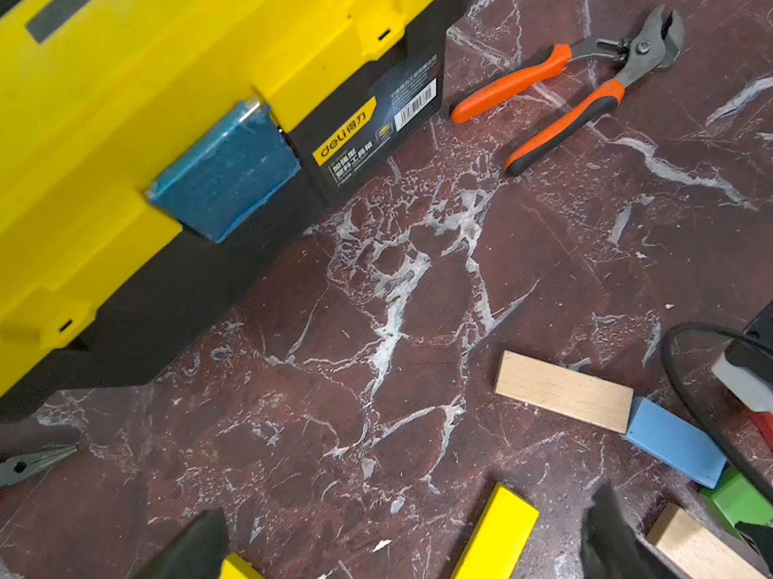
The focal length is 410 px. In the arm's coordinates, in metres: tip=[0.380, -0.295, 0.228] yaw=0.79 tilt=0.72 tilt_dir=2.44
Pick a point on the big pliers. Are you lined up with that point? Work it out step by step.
Big pliers: at (605, 97)
Where the gripper would land if lowered vertically: (421, 442)
Gap right in the image ~ 0.150 m
Gap up in the image ~ 0.243 m
Image right, in the arm's axes = (cos(yaw), sin(yaw)) = (cos(0.79), sin(0.79)) = (0.704, 0.710)
Image up, in the arm's axes = (-sin(yaw), cos(yaw)) = (-0.710, 0.704)
Move = gap right * image right + gap up * image up = 0.150 * (0.704, 0.710) + 0.243 * (-0.710, 0.704) = (-0.067, 0.278) m
Target = tip + move = (0.380, -0.295) + (-0.067, 0.278) = (0.313, -0.017) m
Distance to move = sqrt((-0.067)**2 + 0.278**2) = 0.286 m
Lined up (within 0.02 m)? 0.286 >= 0.02, so no
